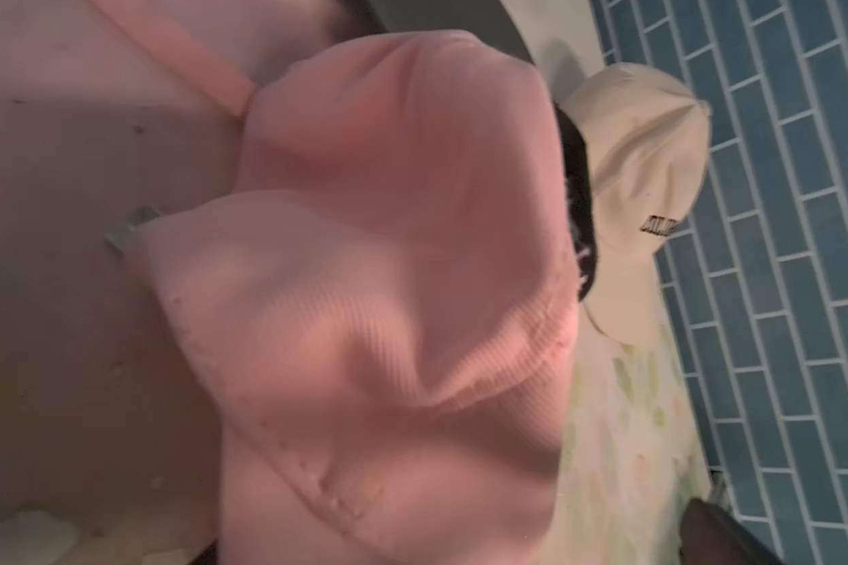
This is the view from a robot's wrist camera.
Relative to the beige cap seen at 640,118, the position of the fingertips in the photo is lower.
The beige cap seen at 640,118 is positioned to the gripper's right.
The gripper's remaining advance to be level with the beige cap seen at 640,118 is 34.8 cm.
